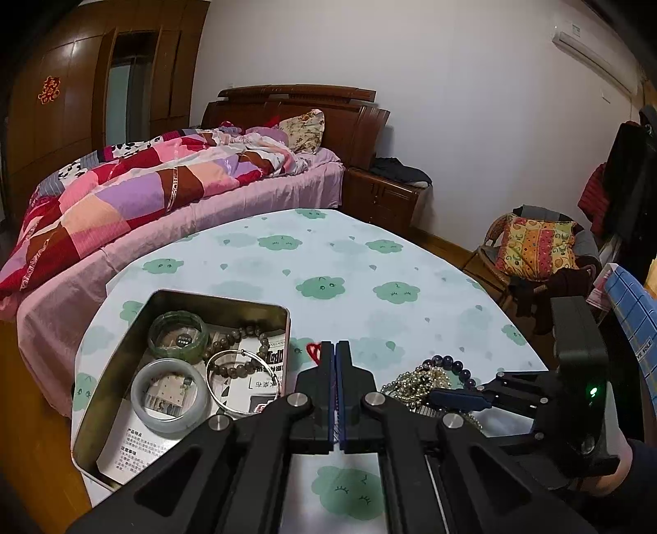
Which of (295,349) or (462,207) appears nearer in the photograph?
(295,349)

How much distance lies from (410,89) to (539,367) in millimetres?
1927

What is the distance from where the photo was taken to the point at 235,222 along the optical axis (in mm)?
434

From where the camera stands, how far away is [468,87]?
1166 mm

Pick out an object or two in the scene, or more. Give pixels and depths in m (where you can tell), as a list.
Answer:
- pale grey bangle [170,395]
- tin [122,369]: 0.156 m
- bed [164,192]: 0.717 m
- thin silver bangle [242,379]
- round table [328,255]: 0.399 m
- green bangle [178,336]

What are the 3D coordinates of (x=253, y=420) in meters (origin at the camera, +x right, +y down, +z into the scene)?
(-0.025, 0.044, 0.070)

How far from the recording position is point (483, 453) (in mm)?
49

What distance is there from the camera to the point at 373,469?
0.163 metres

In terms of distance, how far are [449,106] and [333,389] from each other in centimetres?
197.3

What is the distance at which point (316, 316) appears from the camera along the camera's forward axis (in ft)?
0.972

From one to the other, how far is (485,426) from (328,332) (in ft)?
0.671

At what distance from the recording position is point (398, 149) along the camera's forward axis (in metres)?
1.684

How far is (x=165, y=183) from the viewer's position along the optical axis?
732mm

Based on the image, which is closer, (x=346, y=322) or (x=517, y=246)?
(x=346, y=322)

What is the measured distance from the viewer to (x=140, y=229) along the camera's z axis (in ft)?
2.106

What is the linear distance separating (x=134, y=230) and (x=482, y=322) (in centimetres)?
94.5

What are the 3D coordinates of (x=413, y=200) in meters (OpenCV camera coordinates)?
(0.514, -0.516, 1.452)

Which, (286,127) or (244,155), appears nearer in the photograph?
(244,155)
